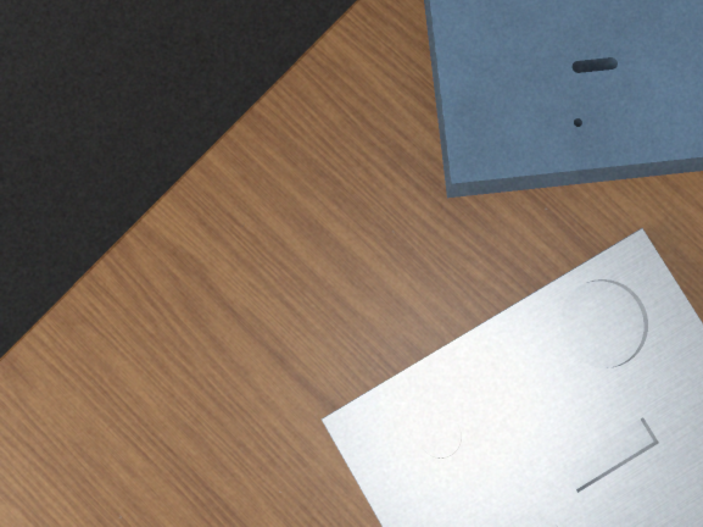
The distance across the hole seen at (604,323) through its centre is 49 mm.
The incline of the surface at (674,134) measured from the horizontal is 0 degrees.
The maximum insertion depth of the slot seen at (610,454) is 11 mm.
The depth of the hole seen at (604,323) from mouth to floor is 10 mm.
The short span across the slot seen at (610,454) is 16 mm.
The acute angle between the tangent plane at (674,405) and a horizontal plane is 0 degrees.
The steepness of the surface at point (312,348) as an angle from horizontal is 0 degrees.
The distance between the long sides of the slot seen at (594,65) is 7 mm.
